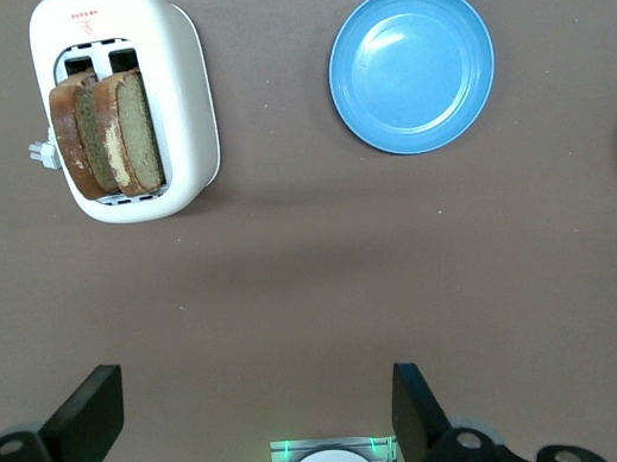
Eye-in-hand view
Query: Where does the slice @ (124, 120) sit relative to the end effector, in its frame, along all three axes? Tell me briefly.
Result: 12.4 cm left, 10.8 cm up and 22.0 cm forward to reach the slice @ (124, 120).
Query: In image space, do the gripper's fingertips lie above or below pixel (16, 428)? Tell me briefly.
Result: The gripper's fingertips appear above pixel (16, 428) in the picture.
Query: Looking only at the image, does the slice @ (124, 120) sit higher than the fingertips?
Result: Yes.
